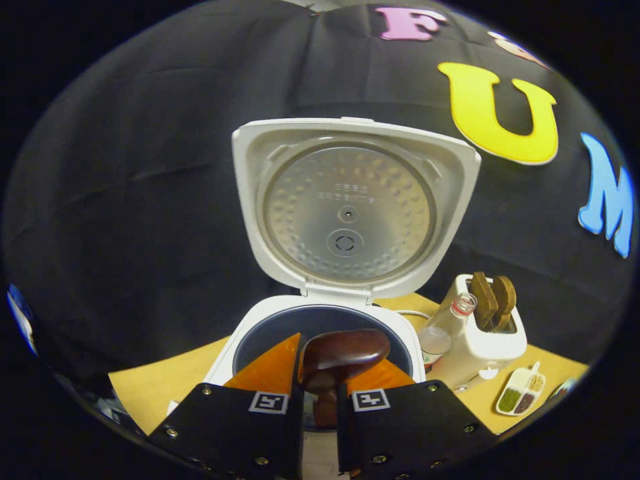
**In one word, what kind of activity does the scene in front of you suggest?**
Cooking

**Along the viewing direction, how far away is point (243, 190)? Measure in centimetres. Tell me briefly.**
Depth: 19.9 cm.

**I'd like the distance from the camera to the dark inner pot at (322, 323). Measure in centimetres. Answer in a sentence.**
It's roughly 26.4 cm from the lens.

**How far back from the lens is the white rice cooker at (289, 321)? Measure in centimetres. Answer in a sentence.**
That's 25.3 cm.

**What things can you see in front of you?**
I see an open white rice cooker, a dark reddish-brown object by my gripper, a clear bottle, a white toaster with bread, a divided dish, and colorful letters on a black cloth.

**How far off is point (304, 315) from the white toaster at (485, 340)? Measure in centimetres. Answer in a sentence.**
It's about 25.1 cm.

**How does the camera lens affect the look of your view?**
Wide fisheye distortion with dark corners

